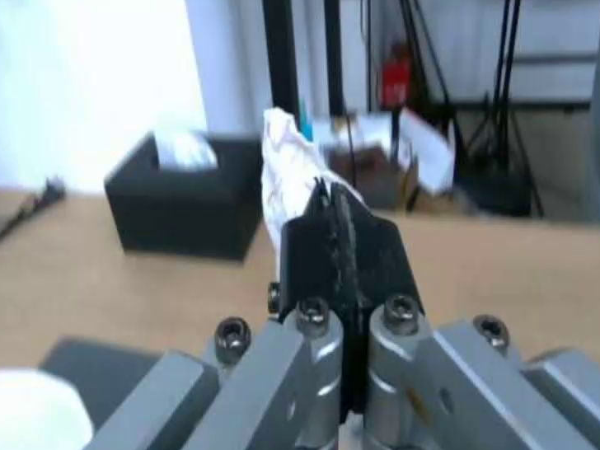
For the log: distance between point (119, 288) and point (533, 42) in mm?
about 2448 millimeters
For the log: distance between point (545, 285) and point (361, 136) in mm?
about 636 millimeters
For the log: distance between point (107, 44) and point (3, 227) in mm?
about 309 millimeters
Say whether point (545, 285) is located less than 200 millimeters from the camera that shot this.
no
Tell me the distance from the viewpoint to point (121, 53). (in mm)
about 613 millimeters
in the picture how much farther away point (533, 42) is than point (361, 136)
(in mm)
about 1177 millimeters
does point (107, 44) sit further than 800 millimeters away from the lens
no
